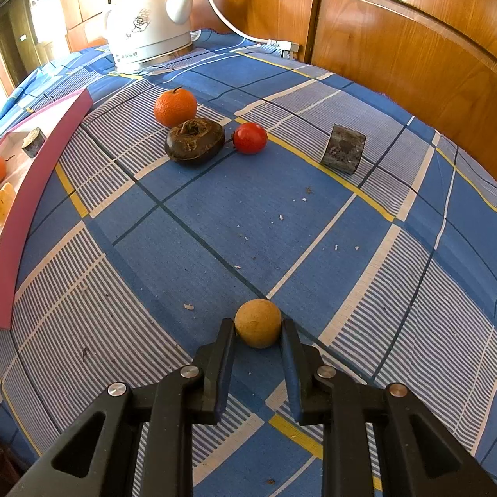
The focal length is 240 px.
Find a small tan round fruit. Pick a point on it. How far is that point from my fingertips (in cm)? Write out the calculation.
Where the fingertips would meet: pixel (259, 328), depth: about 12.9 cm
Small tan round fruit: pixel (258, 323), depth: about 11.0 cm
Forward = object depth - fingertip depth = 11.0 - 12.9 = -1.9 cm
Right of the fingertips: about 0.0 cm
Down from the fingertips: about -0.8 cm
Total distance = sqrt(forward^2 + right^2 + down^2) = sqrt((-1.9)^2 + 0.0^2 + (-0.8)^2) = 2.1 cm
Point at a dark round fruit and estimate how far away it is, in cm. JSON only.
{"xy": [195, 141], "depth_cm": 15.2}
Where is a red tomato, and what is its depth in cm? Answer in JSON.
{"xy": [250, 137], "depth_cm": 16.3}
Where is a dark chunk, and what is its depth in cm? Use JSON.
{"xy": [344, 149], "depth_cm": 15.2}
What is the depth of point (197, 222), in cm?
14.9
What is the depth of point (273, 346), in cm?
12.2
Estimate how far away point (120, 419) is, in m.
0.052
